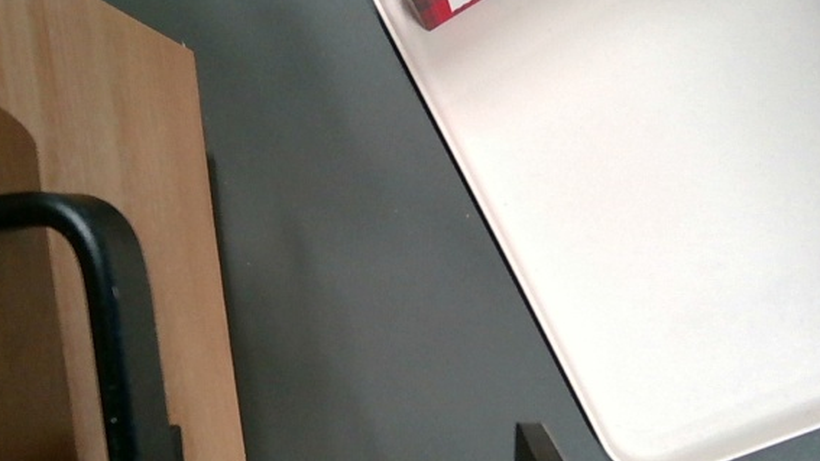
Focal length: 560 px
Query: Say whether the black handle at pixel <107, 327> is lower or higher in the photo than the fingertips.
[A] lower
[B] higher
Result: B
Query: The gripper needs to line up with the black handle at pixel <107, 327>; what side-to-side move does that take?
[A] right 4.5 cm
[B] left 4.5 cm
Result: B
